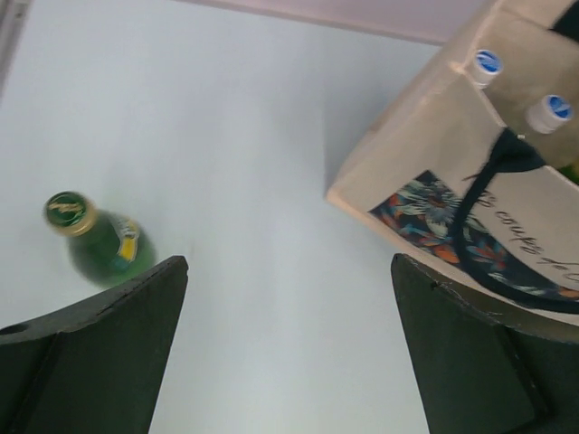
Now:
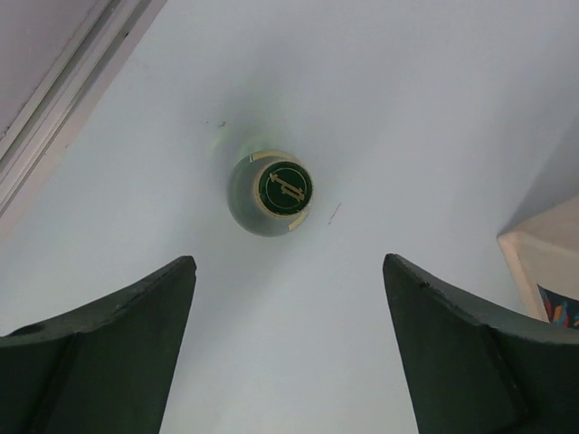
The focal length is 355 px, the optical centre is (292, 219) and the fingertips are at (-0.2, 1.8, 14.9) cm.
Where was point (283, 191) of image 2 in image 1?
[62, 211]
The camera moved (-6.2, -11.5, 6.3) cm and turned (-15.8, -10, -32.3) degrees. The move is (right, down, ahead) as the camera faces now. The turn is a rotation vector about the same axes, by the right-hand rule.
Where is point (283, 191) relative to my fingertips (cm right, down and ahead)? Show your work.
Same point in image 1: (62, 211)
Lens distortion: small
Corrected for the turn = (62, 211) rotated by (15.8, 10, 32.3) degrees = (189, 12)
Shift in y = 12 − 191 = -179 px
Pixels from centre = 12 − 219 = -207 px
Depth = (focal length × move down − pixels from centre × move ahead) ÷ shift = (355 × (-11.5) − (-207) × 6.3) ÷ (-179) = (-4082.5 − (-1304.1)) ÷ (-179) = -2778.4 ÷ (-179) = 15.5 cm
Right of the camera = (x − centre x) × depth ÷ focal length = (283 − 292) × 15.5 ÷ 355 = -0.4 cm
Down from the camera = (y − centre y) × depth ÷ focal length = (191 − 219) × 15.5 ÷ 355 = -1.2 cm
Offset = (right, down, depth) − fingertips = (-0.4, -1.2, 15.5) − (-0.2, 1.8, 14.9) = (-0.2, -3.0, 0.6) cm
Would the fingertips close on that exact spot? no
